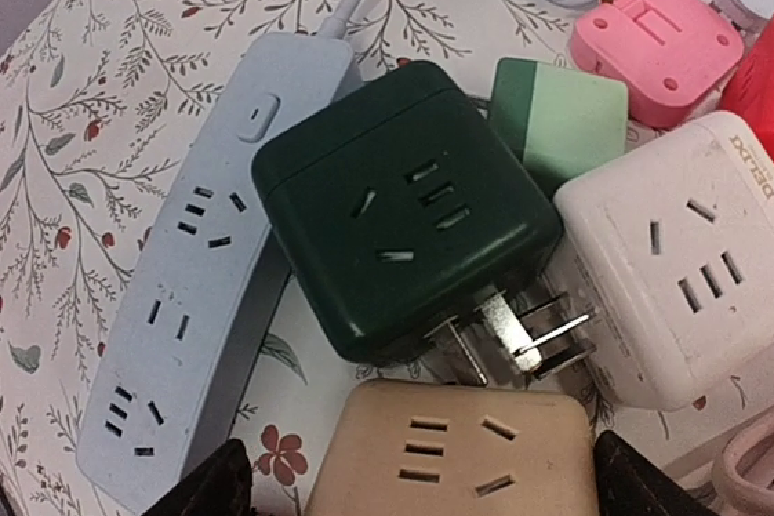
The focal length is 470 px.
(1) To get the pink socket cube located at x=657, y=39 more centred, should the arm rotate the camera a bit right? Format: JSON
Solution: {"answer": "yes"}
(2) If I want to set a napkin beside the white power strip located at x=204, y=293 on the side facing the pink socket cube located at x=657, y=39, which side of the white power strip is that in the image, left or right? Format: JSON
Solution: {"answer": "right"}
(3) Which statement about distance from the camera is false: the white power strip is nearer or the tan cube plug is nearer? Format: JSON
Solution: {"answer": "the white power strip is nearer"}
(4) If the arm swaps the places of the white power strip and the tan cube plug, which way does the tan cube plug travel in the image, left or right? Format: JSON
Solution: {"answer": "left"}
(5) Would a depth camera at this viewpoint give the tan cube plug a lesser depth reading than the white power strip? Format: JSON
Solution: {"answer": "yes"}
